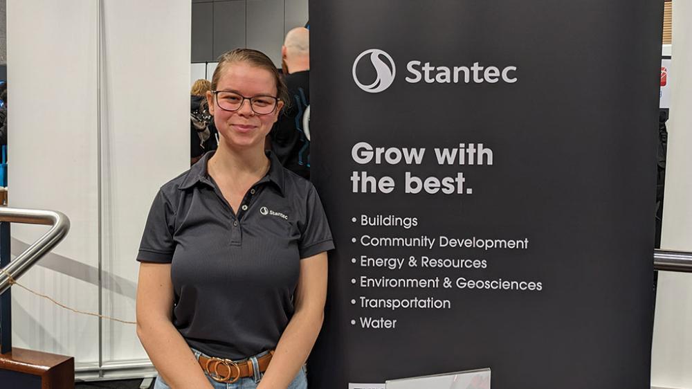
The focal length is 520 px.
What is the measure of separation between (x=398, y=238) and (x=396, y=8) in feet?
1.91

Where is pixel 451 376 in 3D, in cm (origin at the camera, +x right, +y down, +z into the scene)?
(27, 47, 135)

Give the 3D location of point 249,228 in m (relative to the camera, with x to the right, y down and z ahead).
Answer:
(-0.24, 0.08, 1.26)

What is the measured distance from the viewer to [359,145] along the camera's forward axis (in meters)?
1.34

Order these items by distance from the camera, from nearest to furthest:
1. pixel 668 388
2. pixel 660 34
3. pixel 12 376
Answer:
1. pixel 660 34
2. pixel 12 376
3. pixel 668 388

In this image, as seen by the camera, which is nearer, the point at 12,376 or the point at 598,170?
the point at 598,170

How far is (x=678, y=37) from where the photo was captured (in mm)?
2342

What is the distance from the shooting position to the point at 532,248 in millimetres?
1302

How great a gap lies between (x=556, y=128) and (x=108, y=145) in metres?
2.33

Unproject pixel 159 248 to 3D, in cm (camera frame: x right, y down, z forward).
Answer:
(-45, 13, 126)

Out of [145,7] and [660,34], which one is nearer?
[660,34]

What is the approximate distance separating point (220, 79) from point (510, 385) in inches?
41.8

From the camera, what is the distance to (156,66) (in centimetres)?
273

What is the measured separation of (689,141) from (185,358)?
2362mm

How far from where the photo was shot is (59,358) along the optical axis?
84.1 inches

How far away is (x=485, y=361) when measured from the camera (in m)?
1.34

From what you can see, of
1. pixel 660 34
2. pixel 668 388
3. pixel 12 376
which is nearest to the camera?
pixel 660 34

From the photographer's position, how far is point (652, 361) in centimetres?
255

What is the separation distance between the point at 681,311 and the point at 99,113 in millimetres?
3090

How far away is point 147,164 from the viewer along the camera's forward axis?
278 cm

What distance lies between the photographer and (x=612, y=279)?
4.21ft

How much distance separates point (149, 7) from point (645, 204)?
2.48 metres
